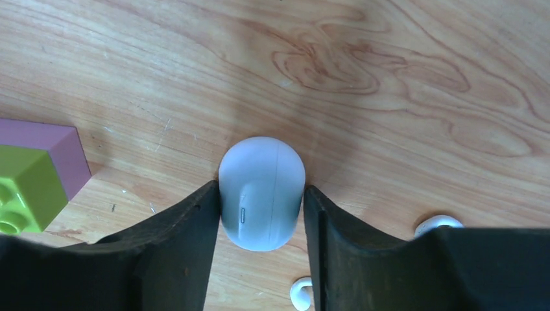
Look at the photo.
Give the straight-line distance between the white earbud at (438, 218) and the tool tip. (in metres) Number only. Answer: 0.100
